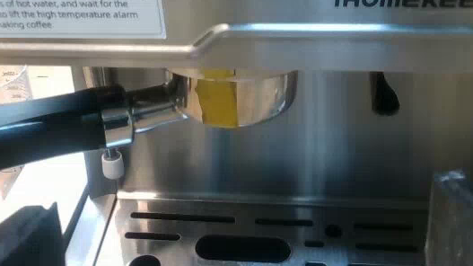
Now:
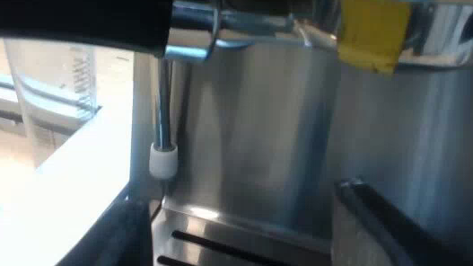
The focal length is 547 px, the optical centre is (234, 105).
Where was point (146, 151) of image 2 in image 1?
[98, 164]
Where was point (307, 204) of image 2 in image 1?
[221, 172]
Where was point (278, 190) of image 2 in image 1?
[200, 168]
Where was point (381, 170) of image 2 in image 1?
[265, 140]
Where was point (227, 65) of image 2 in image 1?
hidden
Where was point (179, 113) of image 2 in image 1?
hidden
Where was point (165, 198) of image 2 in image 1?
[119, 191]
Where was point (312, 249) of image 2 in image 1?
[231, 202]
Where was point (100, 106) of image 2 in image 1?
hidden
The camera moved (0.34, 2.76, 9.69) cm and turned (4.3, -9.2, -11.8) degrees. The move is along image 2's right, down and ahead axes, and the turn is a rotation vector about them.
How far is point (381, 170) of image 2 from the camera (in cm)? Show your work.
Match in image 1: (265, 140)
Lens distortion: small
With the camera's turn undone = (265, 140) rotated by (-4.3, 9.2, 11.8) degrees = (342, 197)
Disparity in x = 342 − 381 = -39 px
Pixels from centre = 342 − 234 = 108 px
Depth = (focal length × move right − pixels from centre × move ahead) ÷ disparity = (547 × 0.34 − 108 × 9.69) ÷ (-39) = (185.98 − 1046.52) ÷ (-39) = -860.54 ÷ (-39) = 22.1 cm
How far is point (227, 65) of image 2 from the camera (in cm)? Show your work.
Match in image 1: hidden, so can't triangulate
Depth by eye ≈ 22.6 cm
